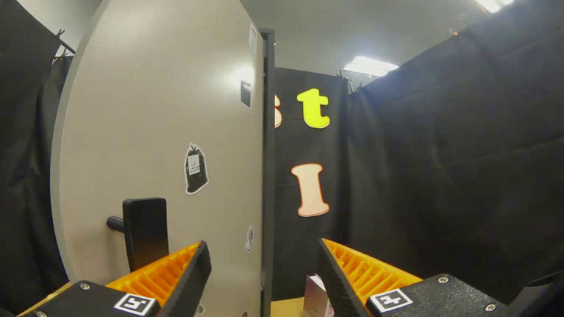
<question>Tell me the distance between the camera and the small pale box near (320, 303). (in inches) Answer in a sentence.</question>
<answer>From where the picture was taken, the small pale box near (320, 303) is about 17.8 in away.</answer>
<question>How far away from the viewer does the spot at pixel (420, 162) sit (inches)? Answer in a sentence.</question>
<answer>The range from the camera to the spot at pixel (420, 162) is 32.6 in.</answer>
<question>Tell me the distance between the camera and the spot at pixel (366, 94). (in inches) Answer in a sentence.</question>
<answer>The spot at pixel (366, 94) lies at roughly 46.1 in from the camera.</answer>
